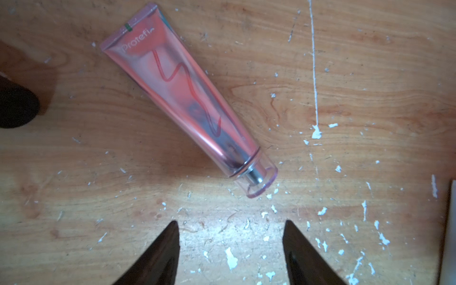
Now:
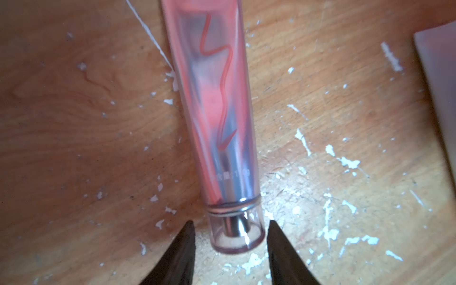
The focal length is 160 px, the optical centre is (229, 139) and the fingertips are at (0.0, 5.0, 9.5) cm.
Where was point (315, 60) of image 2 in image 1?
[392, 164]
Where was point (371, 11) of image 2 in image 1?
[434, 152]
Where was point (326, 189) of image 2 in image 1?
[363, 248]
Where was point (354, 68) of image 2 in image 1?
[411, 181]
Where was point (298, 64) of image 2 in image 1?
[382, 160]
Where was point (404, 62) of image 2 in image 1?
[439, 193]
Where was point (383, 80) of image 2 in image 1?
[424, 198]
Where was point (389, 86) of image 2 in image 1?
[425, 203]
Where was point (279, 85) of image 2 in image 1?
[367, 167]
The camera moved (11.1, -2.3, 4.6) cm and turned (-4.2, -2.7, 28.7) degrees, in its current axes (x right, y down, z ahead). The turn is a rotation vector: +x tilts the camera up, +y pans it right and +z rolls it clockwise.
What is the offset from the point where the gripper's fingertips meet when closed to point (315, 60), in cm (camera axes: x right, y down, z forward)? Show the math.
In image 1: (392, 164)
Lens distortion: small
Corrected for the turn = (392, 164) rotated by (4.2, 2.7, -28.7) degrees = (398, 66)
Shift in x = 398 - 315 = 83 px
Pixels from centre = 398 - 229 = 169 px
Depth = (focal length × move right - pixels from centre × move ahead) / shift = (160 × 11.1 - 169 × 4.6) / 83 = (1776 - 777.4) / 83 = 998.6 / 83 = 12.0 cm
Right of the camera ≈ 6.5 cm
Down from the camera ≈ -5.5 cm
From the fingertips = (right, down, depth) - fingertips = (6.5, -5.5, 12.0) - (0.0, 5.0, 9.5) = (6.5, -10.5, 2.5) cm
Between the fingers? no
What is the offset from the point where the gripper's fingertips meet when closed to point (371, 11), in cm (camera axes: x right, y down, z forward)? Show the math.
In image 1: (434, 152)
Lens distortion: small
Corrected for the turn = (434, 152) rotated by (4.2, 2.7, -28.7) degrees = (436, 31)
Shift in x = 436 - 371 = 65 px
Pixels from centre = 436 - 229 = 207 px
Depth = (focal length × move right - pixels from centre × move ahead) / shift = (160 × 11.1 - 207 × 4.6) / 65 = (1776 - 952.2) / 65 = 823.8 / 65 = 12.7 cm
Right of the camera ≈ 11.4 cm
Down from the camera ≈ -9.6 cm
From the fingertips = (right, down, depth) - fingertips = (11.4, -9.6, 12.7) - (0.0, 5.0, 9.5) = (11.4, -14.6, 3.2) cm
Between the fingers? no
